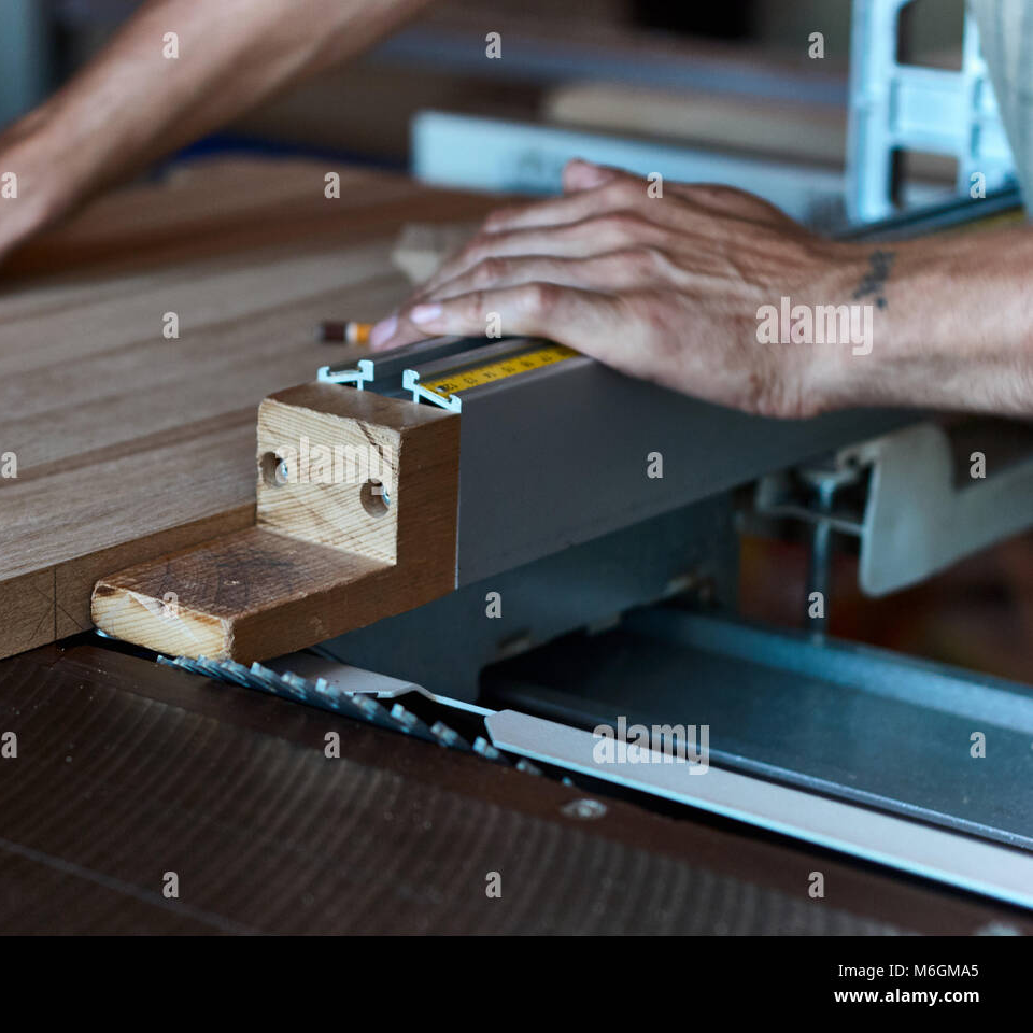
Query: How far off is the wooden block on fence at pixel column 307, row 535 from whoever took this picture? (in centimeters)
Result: 74.0 cm.
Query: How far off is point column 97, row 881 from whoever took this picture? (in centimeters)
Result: 59.7 cm.
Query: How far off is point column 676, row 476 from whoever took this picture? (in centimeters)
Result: 81.0 cm.
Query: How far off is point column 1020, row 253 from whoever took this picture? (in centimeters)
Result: 76.6 cm.
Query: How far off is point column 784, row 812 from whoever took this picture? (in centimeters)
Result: 64.1 cm.
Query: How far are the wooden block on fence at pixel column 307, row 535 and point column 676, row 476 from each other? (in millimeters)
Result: 135 mm.
